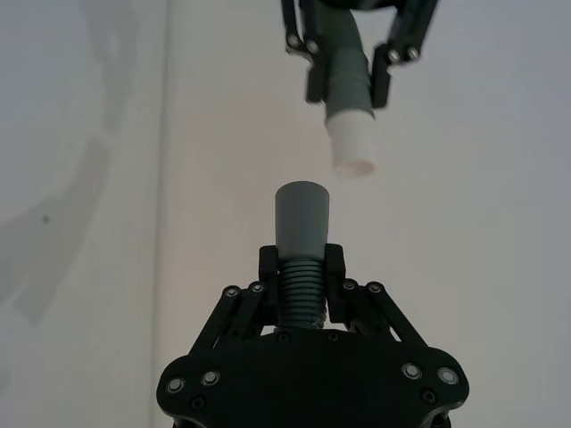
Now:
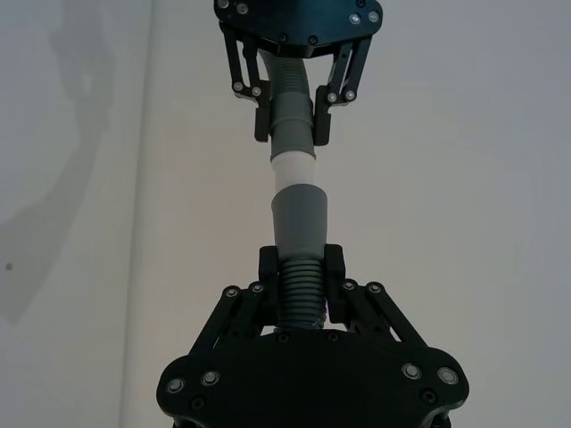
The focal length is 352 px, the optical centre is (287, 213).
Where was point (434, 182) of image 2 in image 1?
[471, 140]
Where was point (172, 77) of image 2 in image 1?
[194, 25]
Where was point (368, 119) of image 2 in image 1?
[402, 73]
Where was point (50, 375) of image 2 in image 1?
[88, 327]
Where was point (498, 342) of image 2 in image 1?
[529, 305]
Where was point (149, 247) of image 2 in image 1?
[175, 204]
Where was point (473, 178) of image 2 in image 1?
[512, 137]
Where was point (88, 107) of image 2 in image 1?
[113, 53]
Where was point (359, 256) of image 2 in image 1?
[390, 216]
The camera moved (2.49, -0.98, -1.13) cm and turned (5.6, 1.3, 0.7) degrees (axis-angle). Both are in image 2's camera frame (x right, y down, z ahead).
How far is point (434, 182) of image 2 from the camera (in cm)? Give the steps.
Match in image 1: (471, 140)
Lens distortion: small
Corrected for the turn = (471, 140) rotated by (-5.6, -1.3, -0.7) degrees = (458, 174)
Parallax in x = 458 - 434 = 24 px
Pixels from centre = 458 - 287 = 171 px
Depth = (focal length * move right - pixels from centre * move ahead) / parallax = (352 * 2.49 - 171 * (-1.13)) / 24 = (876.48 - (-193.23)) / 24 = 1069.71 / 24 = 44.6 cm
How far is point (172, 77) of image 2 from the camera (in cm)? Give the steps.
Match in image 1: (194, 25)
Lens distortion: small
Corrected for the turn = (194, 25) rotated by (-5.6, -1.3, -0.7) degrees = (188, 67)
Parallax in x = 188 - 172 = 16 px
Pixels from centre = 188 - 287 = -99 px
Depth = (focal length * move right - pixels from centre * move ahead) / parallax = (352 * 2.49 - (-99) * (-1.13)) / 16 = (876.48 - 111.87) / 16 = 764.61 / 16 = 47.8 cm
